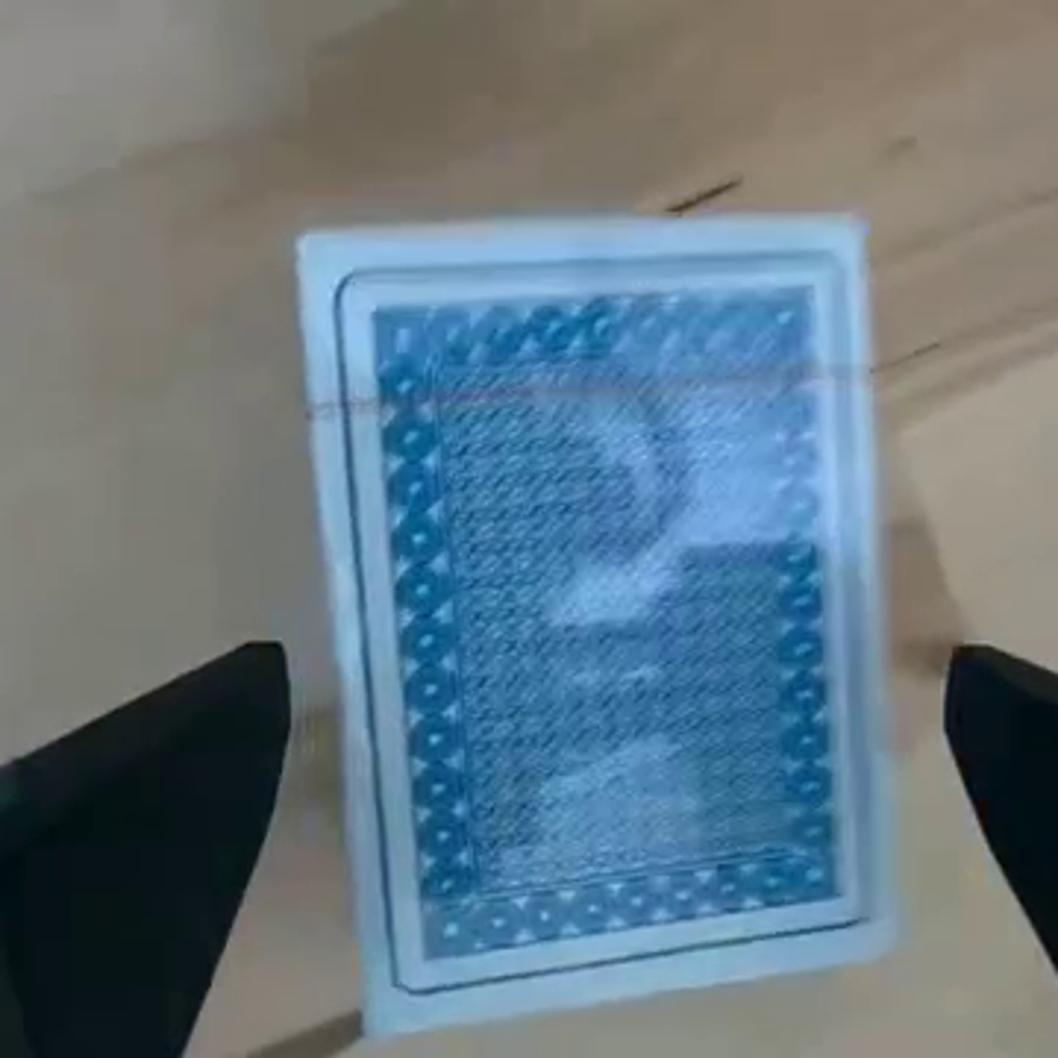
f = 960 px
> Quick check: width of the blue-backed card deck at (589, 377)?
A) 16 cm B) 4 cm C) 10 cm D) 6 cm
D
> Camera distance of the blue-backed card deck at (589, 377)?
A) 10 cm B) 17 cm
A
